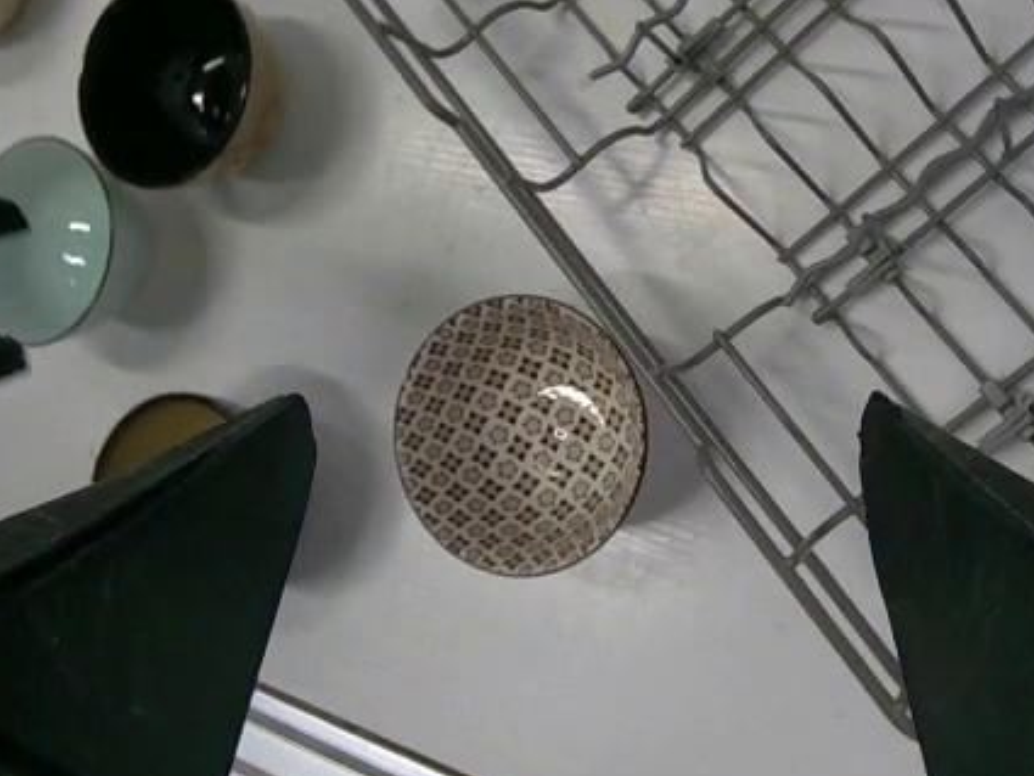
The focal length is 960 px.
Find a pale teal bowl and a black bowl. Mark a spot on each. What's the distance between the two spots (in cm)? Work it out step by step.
Pale teal bowl: at (42, 283), depth ≈ 53.2 cm
Black bowl: at (166, 62), depth ≈ 51.8 cm
Offset in the image plane ≈ 14.3 cm
Depth offset = 53.2 - 51.8 = 1.4 cm
Distance = √(offset in the image plane² + depth offset²) = √(14.3² + 1.4²) = 14.4 cm
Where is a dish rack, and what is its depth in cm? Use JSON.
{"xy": [923, 64], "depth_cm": 40.4}
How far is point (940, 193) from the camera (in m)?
0.397
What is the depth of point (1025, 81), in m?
0.388
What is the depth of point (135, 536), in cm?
9.7
